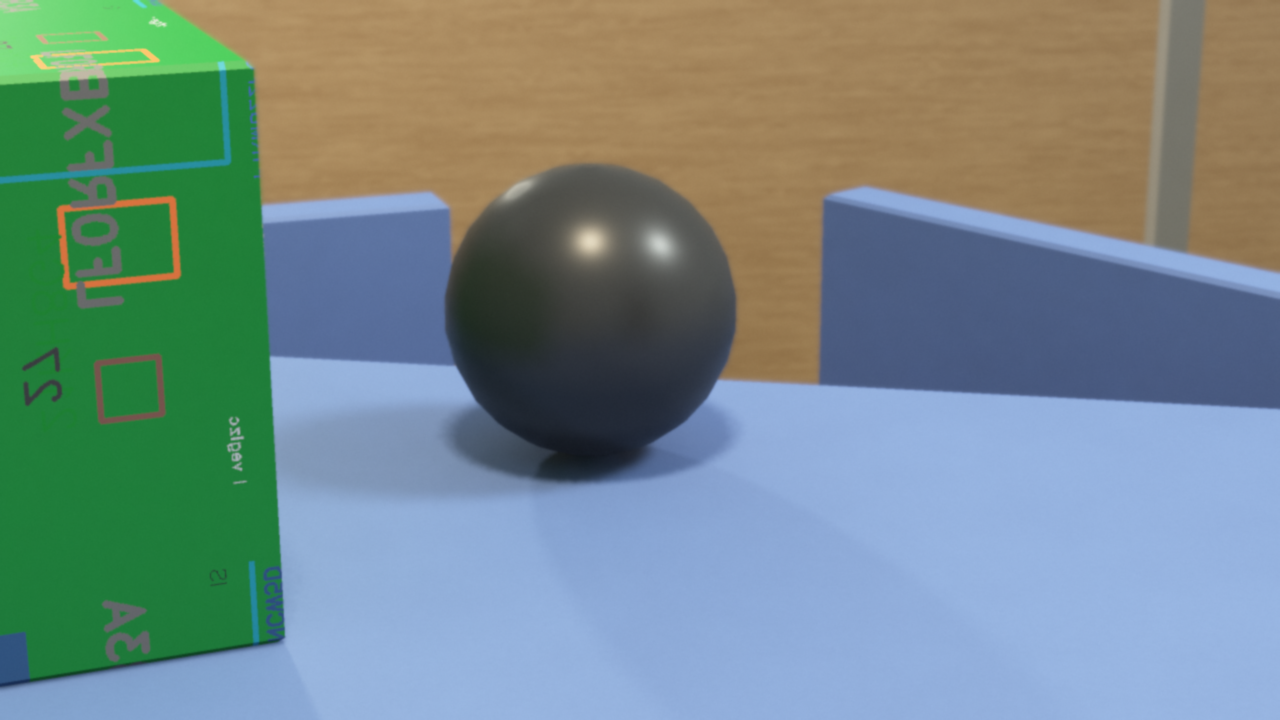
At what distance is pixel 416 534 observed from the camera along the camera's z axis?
293mm

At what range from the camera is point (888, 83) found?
439.3cm

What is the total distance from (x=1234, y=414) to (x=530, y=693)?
14.4 centimetres

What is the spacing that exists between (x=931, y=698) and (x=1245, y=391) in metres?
0.196

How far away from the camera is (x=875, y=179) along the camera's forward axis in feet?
14.591

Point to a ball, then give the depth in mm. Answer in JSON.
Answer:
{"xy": [590, 309], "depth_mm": 298}

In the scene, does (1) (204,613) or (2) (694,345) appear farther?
(2) (694,345)

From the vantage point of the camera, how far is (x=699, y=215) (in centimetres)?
31.5

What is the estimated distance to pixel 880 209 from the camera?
1.572 feet

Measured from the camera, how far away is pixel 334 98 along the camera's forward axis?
424.1 centimetres

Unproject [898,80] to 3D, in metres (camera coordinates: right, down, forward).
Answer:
(0.521, -0.563, 4.394)

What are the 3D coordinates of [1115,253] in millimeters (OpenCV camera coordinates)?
(96, -21, 438)

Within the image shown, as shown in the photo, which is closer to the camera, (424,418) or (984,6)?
(424,418)

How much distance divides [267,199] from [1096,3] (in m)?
1.707

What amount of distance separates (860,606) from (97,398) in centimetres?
9.5

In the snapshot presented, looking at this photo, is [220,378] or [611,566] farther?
[611,566]

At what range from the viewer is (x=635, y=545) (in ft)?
0.947

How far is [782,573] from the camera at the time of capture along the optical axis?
27.9cm
